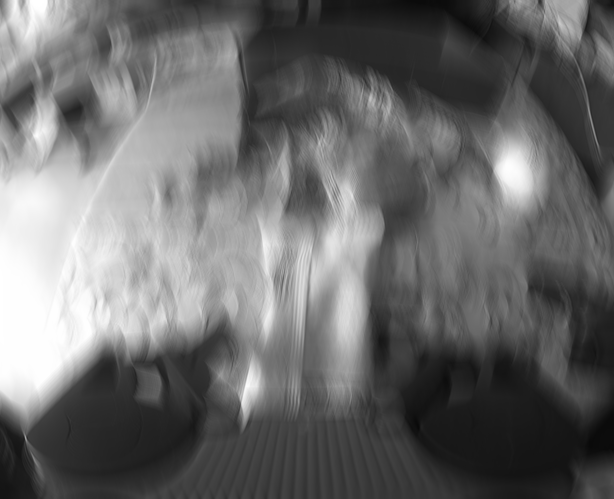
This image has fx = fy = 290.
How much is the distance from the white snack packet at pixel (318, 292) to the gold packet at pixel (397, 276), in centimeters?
5.5

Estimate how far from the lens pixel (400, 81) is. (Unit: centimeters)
23.6

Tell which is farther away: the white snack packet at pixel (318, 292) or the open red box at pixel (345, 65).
open red box

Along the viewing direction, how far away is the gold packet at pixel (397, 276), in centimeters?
16.3

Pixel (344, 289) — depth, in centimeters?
13.6

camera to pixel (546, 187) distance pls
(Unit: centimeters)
17.1

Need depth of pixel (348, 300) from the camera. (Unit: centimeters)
13.4

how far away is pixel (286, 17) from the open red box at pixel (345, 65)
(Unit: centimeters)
19.3

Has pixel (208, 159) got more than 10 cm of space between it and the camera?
Yes

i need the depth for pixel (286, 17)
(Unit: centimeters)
30.5

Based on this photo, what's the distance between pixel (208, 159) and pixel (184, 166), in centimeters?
2.2

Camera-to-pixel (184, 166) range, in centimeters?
21.9

